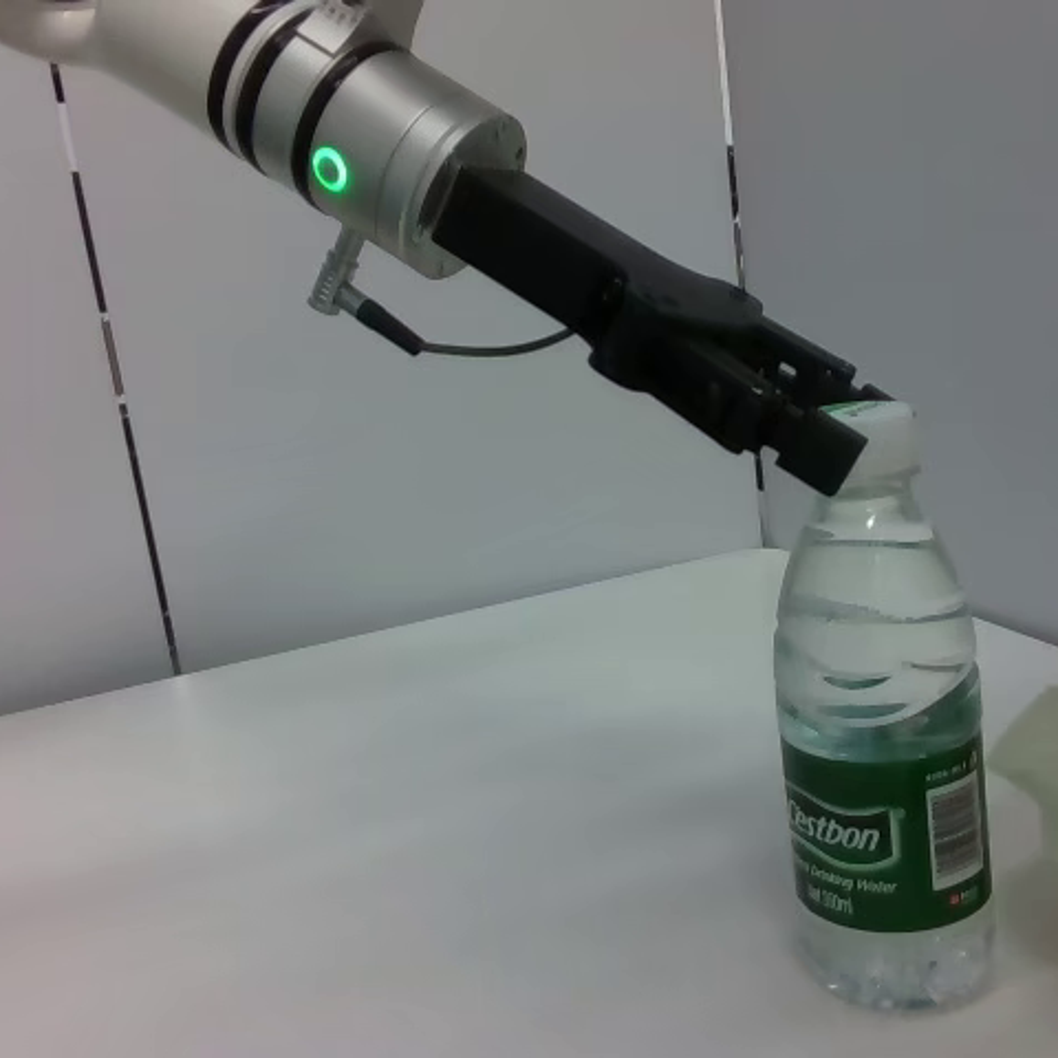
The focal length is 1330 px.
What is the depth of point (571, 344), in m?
0.882
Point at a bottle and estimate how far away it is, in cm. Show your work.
Pixel: (876, 638)
Edges: (852, 407), (907, 1008)
Size in the image = sqrt((907 - 852)^2 + (1008 - 407)^2) = 604 px
True size ≈ 18.4 cm
Depth = focal length * true size / size in the image = 1330 * 18.4 / 604 = 40.5 cm
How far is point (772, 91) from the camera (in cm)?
82.7
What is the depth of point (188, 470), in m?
0.817
